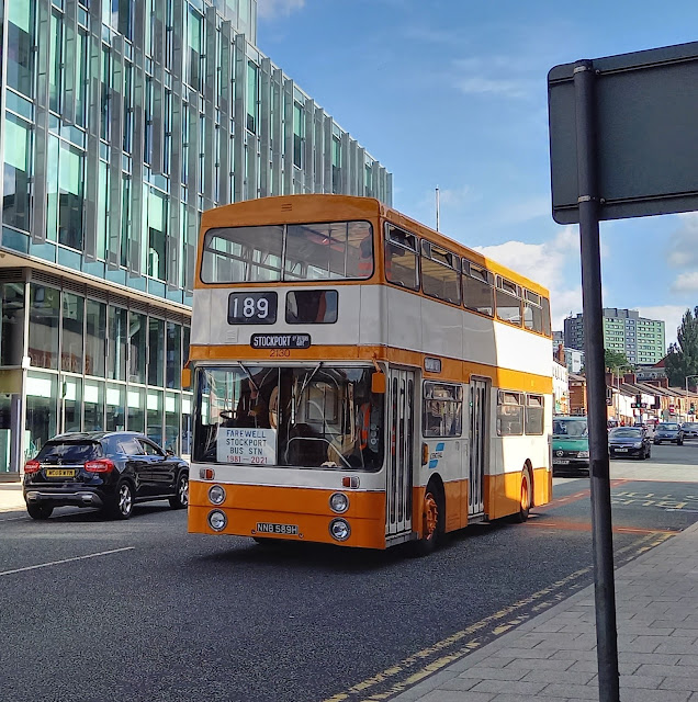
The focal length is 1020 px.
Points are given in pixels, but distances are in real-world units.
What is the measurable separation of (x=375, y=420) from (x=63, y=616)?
418 cm

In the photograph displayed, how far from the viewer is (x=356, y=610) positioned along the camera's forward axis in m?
9.18

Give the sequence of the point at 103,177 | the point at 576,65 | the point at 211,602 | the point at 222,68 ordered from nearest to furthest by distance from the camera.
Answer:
the point at 576,65 → the point at 211,602 → the point at 103,177 → the point at 222,68

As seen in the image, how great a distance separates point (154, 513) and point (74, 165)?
560 inches

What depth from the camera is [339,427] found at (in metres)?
11.5

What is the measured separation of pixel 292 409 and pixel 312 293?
136 cm

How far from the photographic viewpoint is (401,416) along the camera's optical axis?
40.0 ft

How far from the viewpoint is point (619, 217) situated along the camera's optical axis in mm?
3729

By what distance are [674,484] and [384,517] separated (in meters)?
19.5

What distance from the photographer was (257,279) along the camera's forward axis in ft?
39.5

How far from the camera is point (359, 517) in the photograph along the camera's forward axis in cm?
1125

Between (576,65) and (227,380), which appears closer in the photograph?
(576,65)

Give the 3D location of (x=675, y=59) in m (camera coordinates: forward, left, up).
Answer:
(3.62, -1.16, 1.04)

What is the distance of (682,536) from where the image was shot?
14.5 meters

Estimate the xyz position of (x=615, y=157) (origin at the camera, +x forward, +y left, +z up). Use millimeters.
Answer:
(3744, -982, 714)

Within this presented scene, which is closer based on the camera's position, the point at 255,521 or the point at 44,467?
the point at 255,521

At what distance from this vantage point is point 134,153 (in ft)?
109

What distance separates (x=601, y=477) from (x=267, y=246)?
28.9ft

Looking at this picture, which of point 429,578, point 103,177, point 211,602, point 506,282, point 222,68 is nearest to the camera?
point 211,602

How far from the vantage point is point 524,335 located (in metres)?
17.2

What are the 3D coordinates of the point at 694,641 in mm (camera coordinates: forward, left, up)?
(7191, -2445, -2056)

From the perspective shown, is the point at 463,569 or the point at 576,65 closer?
the point at 576,65

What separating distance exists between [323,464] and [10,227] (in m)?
18.3
